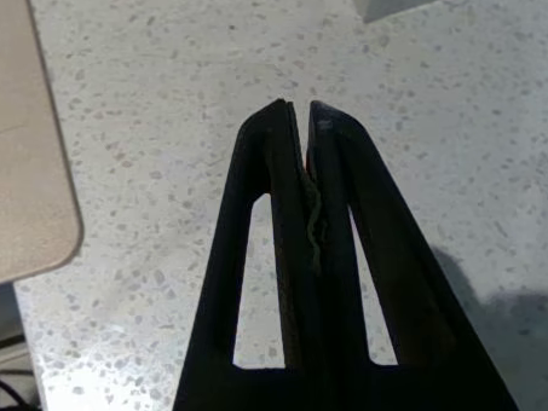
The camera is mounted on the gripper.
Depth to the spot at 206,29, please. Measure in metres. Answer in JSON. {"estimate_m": 0.343}
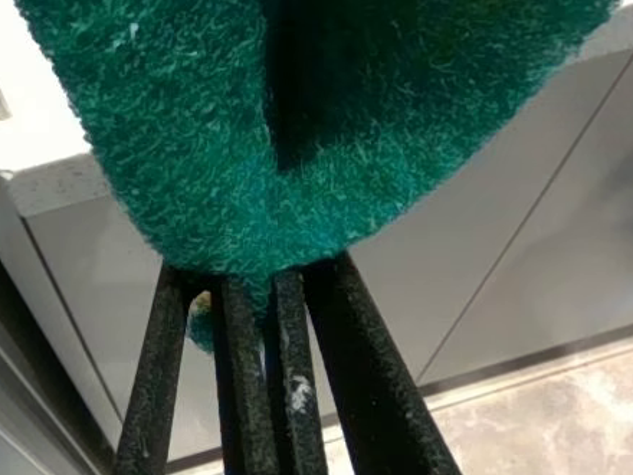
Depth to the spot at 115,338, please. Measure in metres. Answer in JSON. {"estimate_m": 0.603}
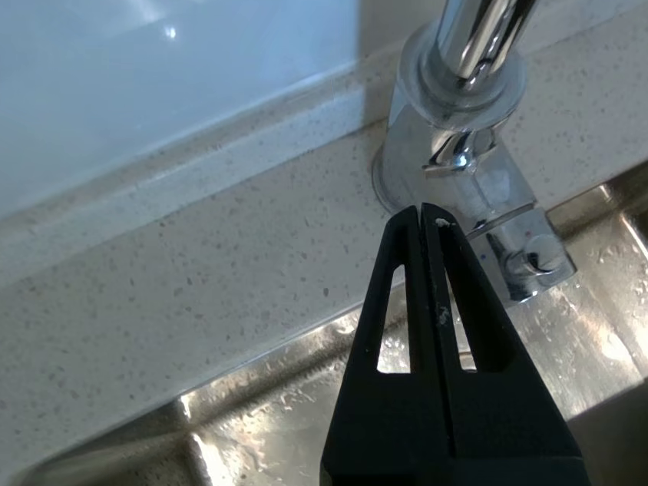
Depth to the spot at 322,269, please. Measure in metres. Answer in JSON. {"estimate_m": 0.295}
